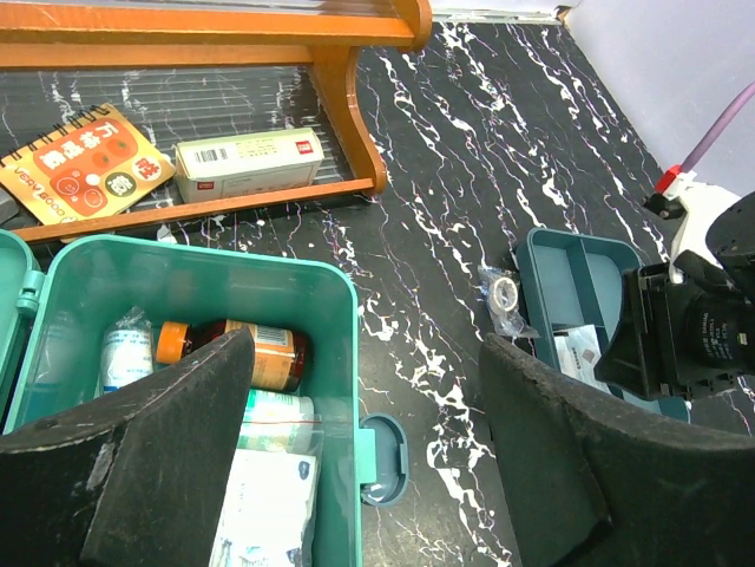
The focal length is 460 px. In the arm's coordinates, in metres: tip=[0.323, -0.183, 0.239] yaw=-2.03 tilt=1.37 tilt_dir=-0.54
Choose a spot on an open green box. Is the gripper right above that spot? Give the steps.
Open green box: at (190, 251)
Spot straight below the gripper: (275, 428)
Gap right in the image ~ -0.064 m
Gap up in the image ~ 0.079 m
Image right, in the arm's axes = (cos(yaw), sin(yaw)) = (cos(-2.03), sin(-2.03)) = (-0.443, -0.896)
Image up, in the arm's axes = (-sin(yaw), cos(yaw)) = (0.896, -0.443)
Move = gap right * image right + gap up * image up = -0.064 * (-0.443, -0.896) + 0.079 * (0.896, -0.443) = (0.099, 0.022) m
Goal = tip + move = (0.323, -0.183) + (0.099, 0.022) = (0.422, -0.161) m
Length of the move = sqrt(0.099**2 + 0.022**2) = 0.101 m
Lined up (within 0.02 m)? 0.101 >= 0.02, so no
